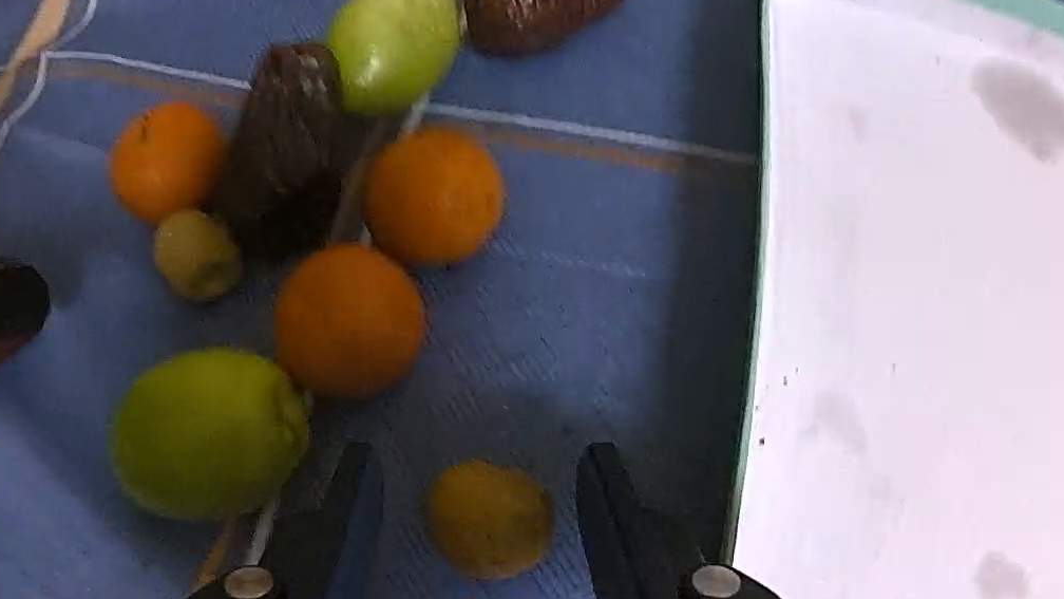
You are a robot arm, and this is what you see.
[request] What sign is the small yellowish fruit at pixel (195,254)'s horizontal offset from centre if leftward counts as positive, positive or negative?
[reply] positive
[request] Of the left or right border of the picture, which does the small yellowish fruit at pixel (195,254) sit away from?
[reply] right
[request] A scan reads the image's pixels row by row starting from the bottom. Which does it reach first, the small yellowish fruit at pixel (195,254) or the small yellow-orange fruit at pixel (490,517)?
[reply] the small yellow-orange fruit
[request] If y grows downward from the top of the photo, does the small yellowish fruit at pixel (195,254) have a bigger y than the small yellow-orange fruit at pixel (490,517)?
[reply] no
